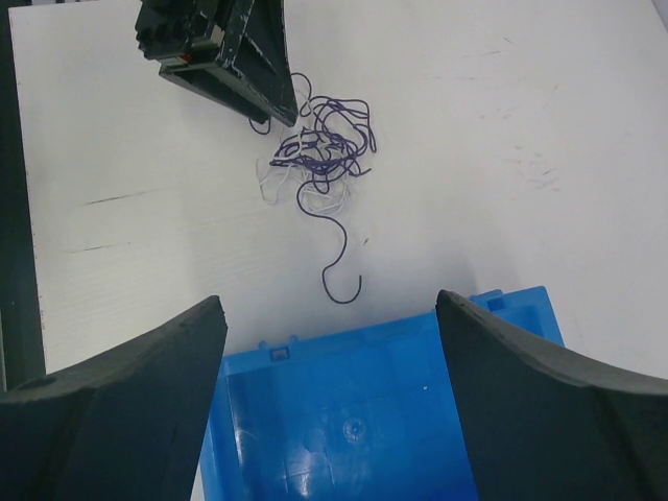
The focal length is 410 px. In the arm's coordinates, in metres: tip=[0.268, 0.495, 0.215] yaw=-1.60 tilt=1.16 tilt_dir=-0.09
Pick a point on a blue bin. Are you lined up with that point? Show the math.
Blue bin: at (347, 414)
Spot straight below the gripper: (301, 341)
Offset right in the picture ~ 0.039 m
Offset up in the picture ~ -0.058 m
Picture right, in the arm's axes = (cos(yaw), sin(yaw)) = (cos(-1.60), sin(-1.60)) = (-0.029, -1.000)
Picture up, in the arm's axes = (-sin(yaw), cos(yaw)) = (1.000, -0.029)
Move = offset right * picture right + offset up * picture up = 0.039 * (-0.029, -1.000) + (-0.058) * (1.000, -0.029) = (-0.059, -0.037) m
Target = tip + move = (0.268, 0.495) + (-0.059, -0.037) = (0.209, 0.458) m
Length of the move = sqrt((-0.059)**2 + (-0.037)**2) = 0.070 m
Lined up (within 0.02 m)? 0.070 >= 0.02, so no
